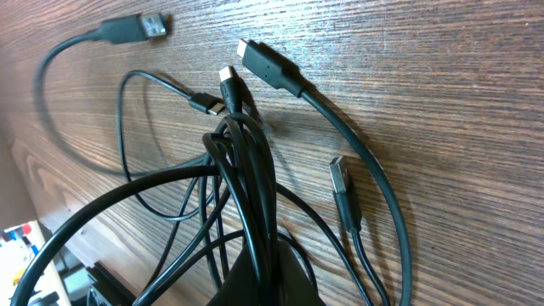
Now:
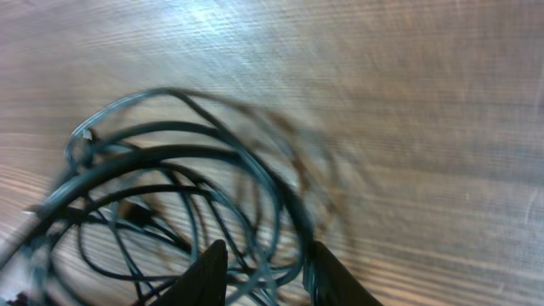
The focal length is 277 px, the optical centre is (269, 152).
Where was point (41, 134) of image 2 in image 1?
[139, 117]
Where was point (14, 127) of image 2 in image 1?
[116, 109]
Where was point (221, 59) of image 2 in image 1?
[377, 39]
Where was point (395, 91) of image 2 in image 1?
out of view
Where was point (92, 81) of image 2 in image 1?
[202, 64]
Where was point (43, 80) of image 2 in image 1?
[151, 62]
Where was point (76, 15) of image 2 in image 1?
out of view
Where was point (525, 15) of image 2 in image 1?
out of view
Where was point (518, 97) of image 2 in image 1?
out of view
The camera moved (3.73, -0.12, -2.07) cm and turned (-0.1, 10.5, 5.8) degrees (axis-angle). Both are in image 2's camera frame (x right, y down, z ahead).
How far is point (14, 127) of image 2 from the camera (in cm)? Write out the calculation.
Match in image 1: (116, 109)
Lens distortion: small
Corrected for the turn = (116, 109) rotated by (0.1, -10.5, -5.8) degrees = (37, 123)
Disparity in x = 37 − 14 = 23 px
Pixels from centre = 37 − 269 = -232 px
Depth = (focal length × move right − pixels from centre × move ahead) / disparity = (277 × 3.73 − (-232) × (-2.07)) / 23 = (1033.21 − 480.24) / 23 = 552.97 / 23 = 24.0 cm
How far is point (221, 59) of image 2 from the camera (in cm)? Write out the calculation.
Match in image 1: (377, 39)
Lens distortion: small
Corrected for the turn = (377, 39) rotated by (0.1, -10.5, -5.8) degrees = (311, 37)
Disparity in x = 311 − 221 = 90 px
Pixels from centre = 311 − 269 = 42 px
Depth = (focal length × move right − pixels from centre × move ahead) / disparity = (277 × 3.73 − 42 × (-2.07)) / 90 = (1033.21 − (-86.94)) / 90 = 1120.15 / 90 = 12.4 cm
